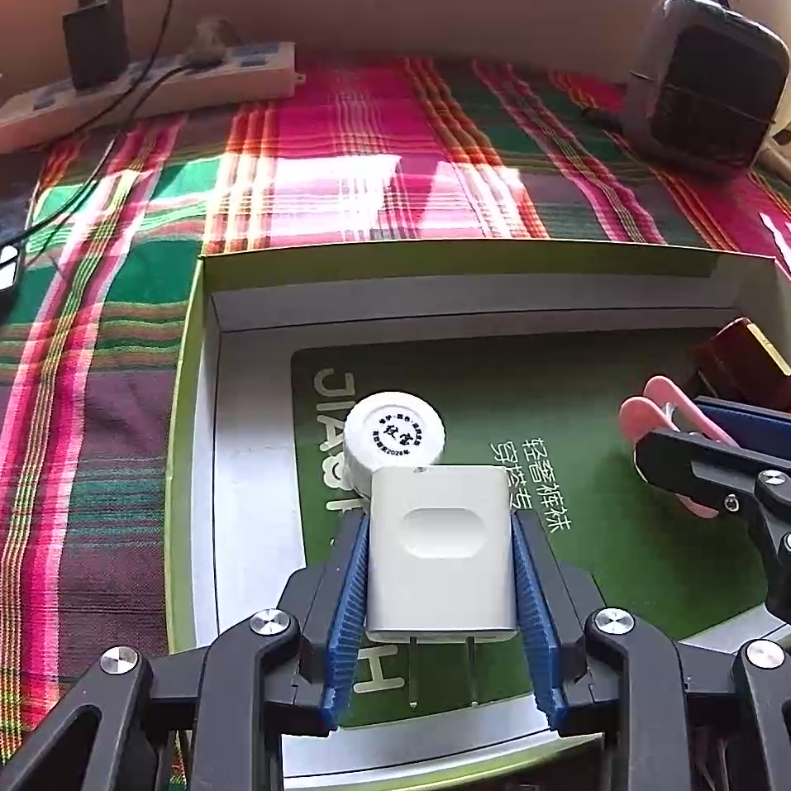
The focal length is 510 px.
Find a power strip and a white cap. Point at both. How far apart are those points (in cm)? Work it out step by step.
Power strip: pixel (254, 73), depth ≈ 28.3 cm
White cap: pixel (388, 426), depth ≈ 13.5 cm
Gap across the image ≈ 25.4 cm
Depth gap = 28.3 - 13.5 = 14.8 cm
Distance = sqrt(gap across the image^2 + depth gap^2) = sqrt(25.4^2 + 14.8^2) = 29.4 cm
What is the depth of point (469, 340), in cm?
18.3
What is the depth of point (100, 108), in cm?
25.8
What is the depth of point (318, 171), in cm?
24.4
